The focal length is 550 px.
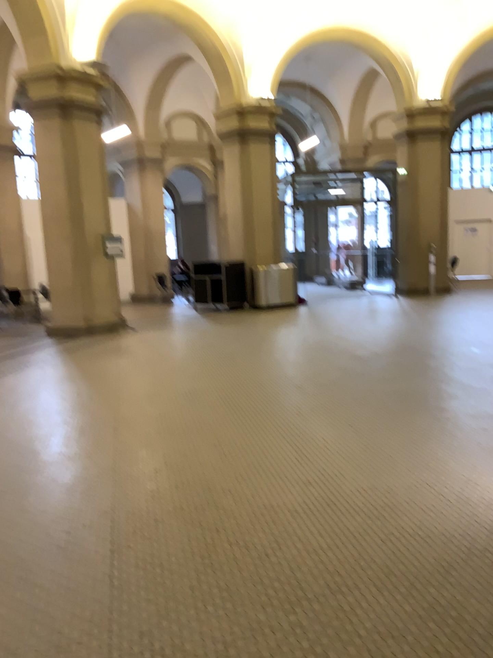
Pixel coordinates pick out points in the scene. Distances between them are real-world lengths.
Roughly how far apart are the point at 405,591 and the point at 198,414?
2.83 meters

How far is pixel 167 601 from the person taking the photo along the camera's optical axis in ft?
7.78

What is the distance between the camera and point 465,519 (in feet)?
9.58

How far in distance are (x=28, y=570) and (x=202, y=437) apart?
6.16 ft

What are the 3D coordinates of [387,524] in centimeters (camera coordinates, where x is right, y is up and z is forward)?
(74, -105, 291)

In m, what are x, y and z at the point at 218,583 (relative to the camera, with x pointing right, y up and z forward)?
(-0.13, -1.16, 2.48)

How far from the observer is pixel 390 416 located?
4602 mm

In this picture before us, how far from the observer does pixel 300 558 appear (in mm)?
2639

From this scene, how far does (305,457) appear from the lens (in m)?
3.87

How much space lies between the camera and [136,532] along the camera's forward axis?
2.96 m

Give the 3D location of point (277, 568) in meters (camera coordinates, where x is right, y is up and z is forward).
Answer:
(0.14, -1.13, 2.57)

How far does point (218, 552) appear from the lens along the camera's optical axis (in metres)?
2.72

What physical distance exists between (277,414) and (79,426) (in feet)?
5.63

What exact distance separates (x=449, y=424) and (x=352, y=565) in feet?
7.02

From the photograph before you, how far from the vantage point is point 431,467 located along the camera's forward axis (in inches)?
141

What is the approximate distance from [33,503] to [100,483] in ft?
1.39

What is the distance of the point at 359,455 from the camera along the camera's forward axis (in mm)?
3861
